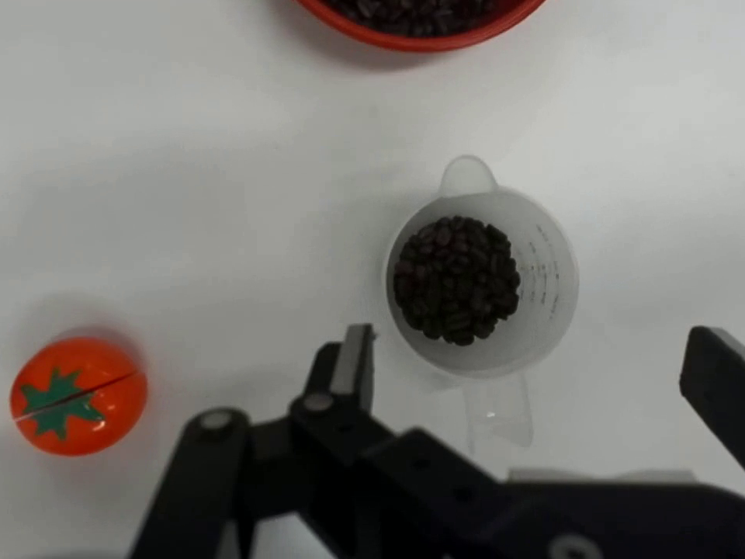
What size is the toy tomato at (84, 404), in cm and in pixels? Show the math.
Actual span ≈ 5.9 cm
Endpoints: (35, 355), (119, 439)
Span in the image = √((119 - 35)² + (439 - 355)²) = 119 px
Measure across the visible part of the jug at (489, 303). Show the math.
Actual span ≈ 9.5 cm
Endpoints: (414, 349), (573, 253)
Span in the image = √((573 - 414)² + (349 - 253)²) = 186 px
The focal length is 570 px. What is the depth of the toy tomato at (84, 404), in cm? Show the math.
Depth = focal length · actual span / span in the image = 570 · 5.9 / 119 = 28.3 cm
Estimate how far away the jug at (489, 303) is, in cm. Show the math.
Depth = focal length · actual span / span in the image = 570 · 9.5 / 186 = 29.1 cm
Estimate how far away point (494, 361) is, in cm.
28.7
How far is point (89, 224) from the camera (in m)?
0.324
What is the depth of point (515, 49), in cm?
33.8
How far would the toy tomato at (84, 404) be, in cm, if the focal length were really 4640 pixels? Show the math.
Depth = focal length · actual span / span in the image = 4640 · 5.9 / 119 = 230.1 cm
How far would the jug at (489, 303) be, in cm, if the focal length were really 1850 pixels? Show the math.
Depth = focal length · actual span / span in the image = 1850 · 9.5 / 186 = 94.5 cm
